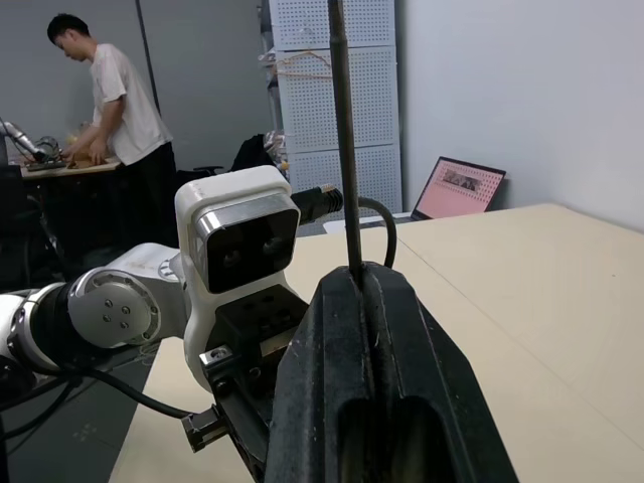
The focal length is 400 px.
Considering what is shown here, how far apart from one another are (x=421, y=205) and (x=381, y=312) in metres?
1.08

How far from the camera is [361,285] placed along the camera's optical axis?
0.293 ft

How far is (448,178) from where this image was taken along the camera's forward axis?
1042 millimetres

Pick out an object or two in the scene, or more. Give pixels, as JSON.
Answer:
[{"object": "person", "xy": [115, 132]}]

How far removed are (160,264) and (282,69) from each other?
109.4 cm

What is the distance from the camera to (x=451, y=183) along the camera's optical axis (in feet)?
3.37

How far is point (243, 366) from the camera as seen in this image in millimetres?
151

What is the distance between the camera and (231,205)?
5.95 inches

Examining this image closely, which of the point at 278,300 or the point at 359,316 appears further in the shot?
the point at 278,300

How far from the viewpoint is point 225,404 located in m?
0.14

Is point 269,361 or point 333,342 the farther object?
point 269,361

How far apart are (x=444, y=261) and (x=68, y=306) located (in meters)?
0.49

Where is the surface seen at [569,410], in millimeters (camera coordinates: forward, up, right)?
(315, -134, 202)

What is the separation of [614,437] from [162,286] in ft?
1.11

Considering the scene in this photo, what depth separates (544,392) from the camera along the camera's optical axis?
13.18 inches

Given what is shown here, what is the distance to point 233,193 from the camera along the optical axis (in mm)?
154

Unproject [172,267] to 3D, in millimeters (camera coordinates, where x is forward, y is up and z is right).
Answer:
(250, -15, -91)

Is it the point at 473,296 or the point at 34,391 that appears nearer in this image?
the point at 34,391
